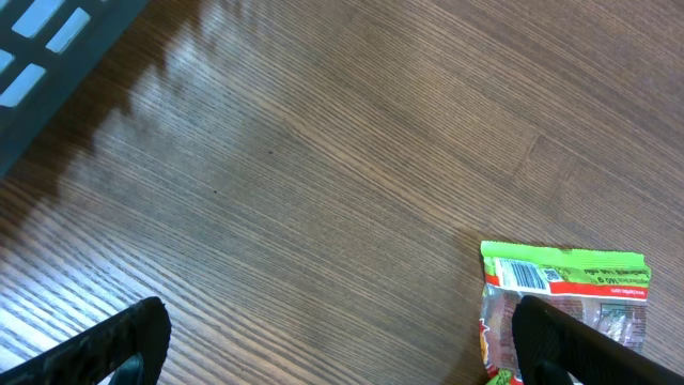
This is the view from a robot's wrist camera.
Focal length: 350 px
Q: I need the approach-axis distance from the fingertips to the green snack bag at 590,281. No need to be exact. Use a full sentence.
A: The remaining forward travel before the fingers are even with the green snack bag is 137 mm.
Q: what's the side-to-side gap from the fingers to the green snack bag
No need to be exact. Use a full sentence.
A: To be in line with the green snack bag, the fingertips should slide 190 mm right.
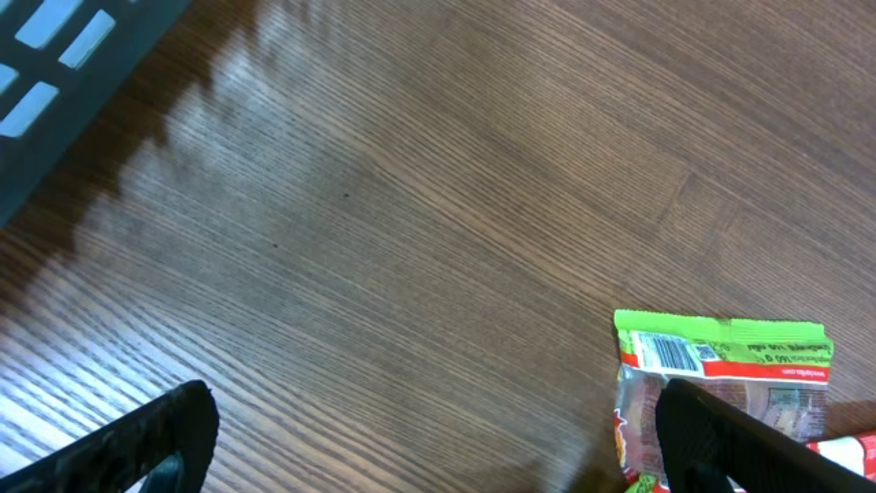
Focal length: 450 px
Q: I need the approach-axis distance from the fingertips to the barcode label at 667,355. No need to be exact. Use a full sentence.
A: The remaining forward travel before the fingers are even with the barcode label at 667,355 is 132 mm.
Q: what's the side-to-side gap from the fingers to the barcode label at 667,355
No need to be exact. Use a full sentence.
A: To be in line with the barcode label at 667,355, the fingertips should slide 132 mm right.
